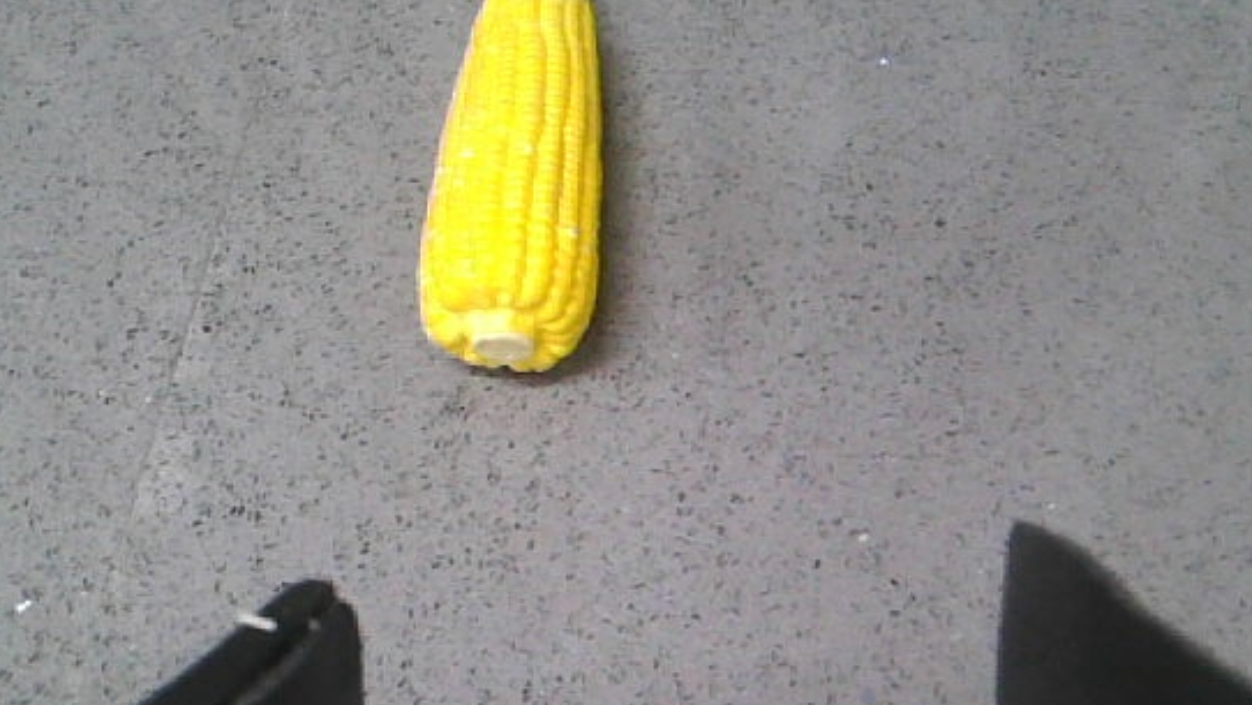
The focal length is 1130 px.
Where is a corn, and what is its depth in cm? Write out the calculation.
Position in the image: (511, 236)
Edge pixels: (439, 152), (599, 158)
Size in pixels = sqrt((599 - 439)^2 + (158 - 152)^2) = 160 px
Physical size: about 4.8 cm
Distance from the camera = focal length * physical size / size in pixels = 1130 * 4.8 / 160 = 33.9 cm
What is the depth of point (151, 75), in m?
0.417
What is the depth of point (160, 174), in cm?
38.8
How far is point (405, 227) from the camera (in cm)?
37.4
